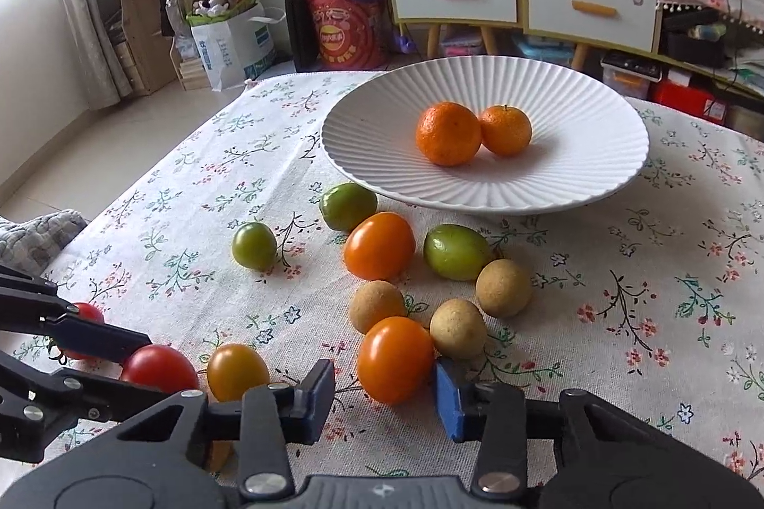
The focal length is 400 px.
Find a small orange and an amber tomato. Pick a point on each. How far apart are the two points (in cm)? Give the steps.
Small orange: at (448, 135), depth ≈ 22.3 cm
Amber tomato: at (395, 355), depth ≈ 14.2 cm
Offset in the image plane ≈ 11.8 cm
Depth offset = 22.3 - 14.2 = 8.1 cm
Total distance = √(offset in the image plane² + depth offset²) = √(11.8² + 8.1²) = 14.3 cm
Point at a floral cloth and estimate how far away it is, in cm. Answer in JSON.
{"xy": [669, 304], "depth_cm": 16.3}
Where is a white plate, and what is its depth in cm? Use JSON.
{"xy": [586, 149], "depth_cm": 21.3}
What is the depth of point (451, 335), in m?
0.154
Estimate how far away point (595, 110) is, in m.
0.228
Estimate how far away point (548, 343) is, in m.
0.163
